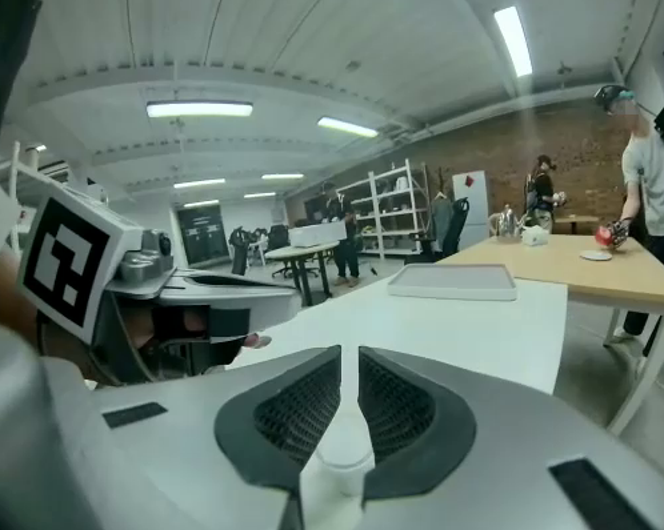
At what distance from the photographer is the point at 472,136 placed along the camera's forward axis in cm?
261.5

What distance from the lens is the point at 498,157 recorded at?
2411mm

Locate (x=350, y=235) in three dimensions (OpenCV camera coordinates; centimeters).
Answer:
(24.2, -40.7, 270.3)

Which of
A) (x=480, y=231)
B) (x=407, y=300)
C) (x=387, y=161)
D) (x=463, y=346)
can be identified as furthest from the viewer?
(x=387, y=161)

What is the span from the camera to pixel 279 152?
3.843m

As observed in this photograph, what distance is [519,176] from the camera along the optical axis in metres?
2.236

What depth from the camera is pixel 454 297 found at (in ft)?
1.682

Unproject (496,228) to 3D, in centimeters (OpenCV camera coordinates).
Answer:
(107.4, -23.1, 106.3)

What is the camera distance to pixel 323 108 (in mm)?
2604

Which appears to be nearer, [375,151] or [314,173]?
[375,151]

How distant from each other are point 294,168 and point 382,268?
3895 mm

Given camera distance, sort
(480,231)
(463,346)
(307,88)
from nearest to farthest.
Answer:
1. (463,346)
2. (307,88)
3. (480,231)

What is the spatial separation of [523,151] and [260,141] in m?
4.677

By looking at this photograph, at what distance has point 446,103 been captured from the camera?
8.180 feet

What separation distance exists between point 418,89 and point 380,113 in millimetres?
699

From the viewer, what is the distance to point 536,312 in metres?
0.331

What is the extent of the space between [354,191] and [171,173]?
4429 millimetres

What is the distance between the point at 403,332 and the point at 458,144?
3.967m

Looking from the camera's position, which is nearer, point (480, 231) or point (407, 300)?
point (407, 300)

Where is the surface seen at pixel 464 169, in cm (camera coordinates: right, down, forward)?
(235.8, -170.4, 293.8)

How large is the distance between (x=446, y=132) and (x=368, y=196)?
7.082 ft

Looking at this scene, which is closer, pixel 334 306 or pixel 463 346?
pixel 463 346

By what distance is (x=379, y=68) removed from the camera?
175.5cm
